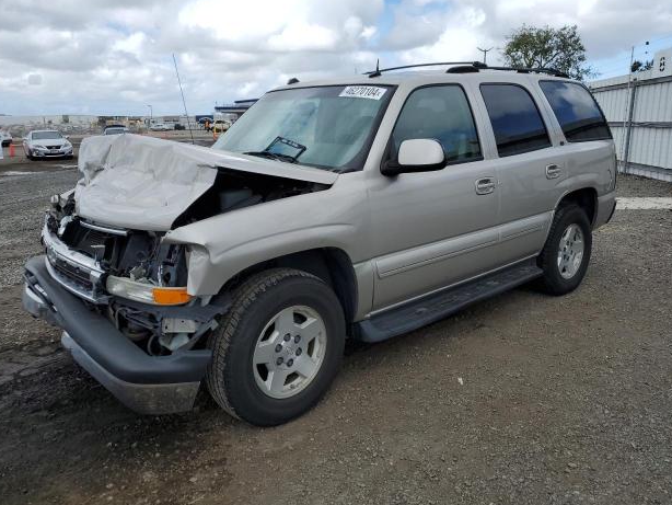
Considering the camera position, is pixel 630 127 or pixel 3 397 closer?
pixel 3 397

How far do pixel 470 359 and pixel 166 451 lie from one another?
209 cm

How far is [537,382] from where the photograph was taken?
12.0 ft

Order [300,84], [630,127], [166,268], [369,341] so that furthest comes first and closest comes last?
[630,127], [300,84], [369,341], [166,268]

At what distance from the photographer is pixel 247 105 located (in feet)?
17.0

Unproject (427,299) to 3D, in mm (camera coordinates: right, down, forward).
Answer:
(632, 325, 3988)

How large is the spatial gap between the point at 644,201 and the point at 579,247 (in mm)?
5970

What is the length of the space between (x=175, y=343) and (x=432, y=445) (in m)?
1.43

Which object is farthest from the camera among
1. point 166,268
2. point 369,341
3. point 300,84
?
point 300,84

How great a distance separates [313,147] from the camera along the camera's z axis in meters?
3.67

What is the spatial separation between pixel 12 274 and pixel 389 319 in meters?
4.56

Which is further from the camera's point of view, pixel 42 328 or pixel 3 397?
pixel 42 328

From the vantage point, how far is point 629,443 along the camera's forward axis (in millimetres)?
3007

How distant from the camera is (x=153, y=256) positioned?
294 cm

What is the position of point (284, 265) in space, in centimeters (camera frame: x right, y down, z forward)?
(-30, 7, 328)

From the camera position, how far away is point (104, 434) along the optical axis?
316 centimetres

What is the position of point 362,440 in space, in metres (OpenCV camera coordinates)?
(0.14, 1.00, 3.07)

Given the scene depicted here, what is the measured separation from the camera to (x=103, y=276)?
115 inches

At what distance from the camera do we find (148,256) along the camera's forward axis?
9.91 ft

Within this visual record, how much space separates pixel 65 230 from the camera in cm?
346

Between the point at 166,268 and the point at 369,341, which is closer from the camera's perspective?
the point at 166,268

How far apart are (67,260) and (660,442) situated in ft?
11.0

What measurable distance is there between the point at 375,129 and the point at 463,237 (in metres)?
1.02
